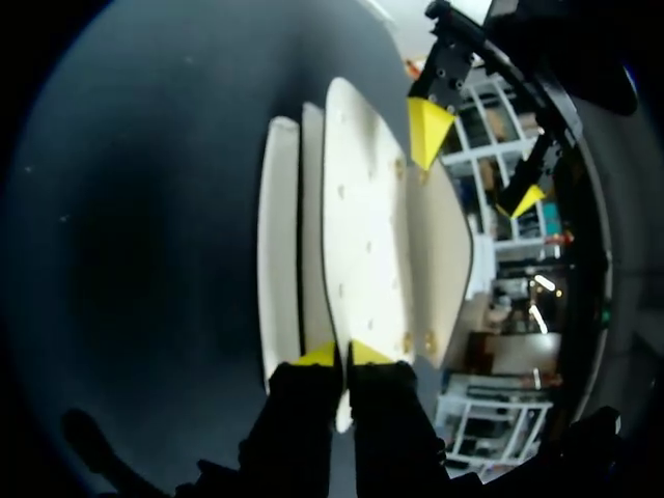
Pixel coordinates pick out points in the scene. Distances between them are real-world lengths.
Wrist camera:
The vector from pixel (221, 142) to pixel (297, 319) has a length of 12.4 cm.
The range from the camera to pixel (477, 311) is 334.1 cm.
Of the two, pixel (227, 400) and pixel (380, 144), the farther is pixel (380, 144).
